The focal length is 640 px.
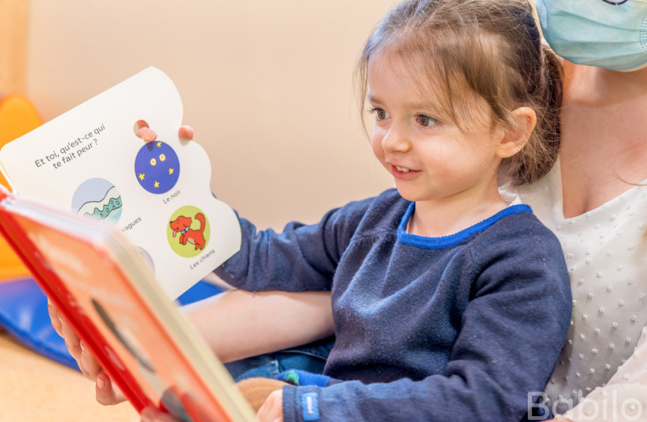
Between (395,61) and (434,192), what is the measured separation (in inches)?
6.8

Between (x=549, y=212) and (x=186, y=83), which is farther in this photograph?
(x=186, y=83)

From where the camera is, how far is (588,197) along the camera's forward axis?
2.82 ft

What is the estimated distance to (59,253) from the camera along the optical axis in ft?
1.64

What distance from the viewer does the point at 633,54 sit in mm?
759

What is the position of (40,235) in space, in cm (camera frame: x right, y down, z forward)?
(-23, 2, 51)

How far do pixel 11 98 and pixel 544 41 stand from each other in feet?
4.62

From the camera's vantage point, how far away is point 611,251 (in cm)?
78

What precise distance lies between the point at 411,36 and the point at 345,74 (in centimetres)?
60

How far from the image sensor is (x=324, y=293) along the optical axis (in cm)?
108

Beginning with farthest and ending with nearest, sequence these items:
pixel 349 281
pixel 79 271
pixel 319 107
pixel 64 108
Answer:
pixel 64 108, pixel 319 107, pixel 349 281, pixel 79 271

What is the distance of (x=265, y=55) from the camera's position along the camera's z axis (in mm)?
1509

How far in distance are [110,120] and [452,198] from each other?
1.55 feet

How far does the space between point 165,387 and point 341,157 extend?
948 millimetres

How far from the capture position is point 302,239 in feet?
3.42

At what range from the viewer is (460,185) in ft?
2.73

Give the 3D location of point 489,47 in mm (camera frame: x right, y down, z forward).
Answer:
(206, -203, 792)

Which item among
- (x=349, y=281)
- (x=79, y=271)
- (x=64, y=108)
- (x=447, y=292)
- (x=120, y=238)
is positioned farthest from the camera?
(x=64, y=108)

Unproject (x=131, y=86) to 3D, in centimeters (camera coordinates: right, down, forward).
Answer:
(-27, -17, 89)

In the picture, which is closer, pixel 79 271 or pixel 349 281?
pixel 79 271

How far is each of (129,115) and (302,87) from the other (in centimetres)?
64

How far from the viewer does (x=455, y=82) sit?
787 millimetres

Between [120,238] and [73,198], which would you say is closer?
[120,238]
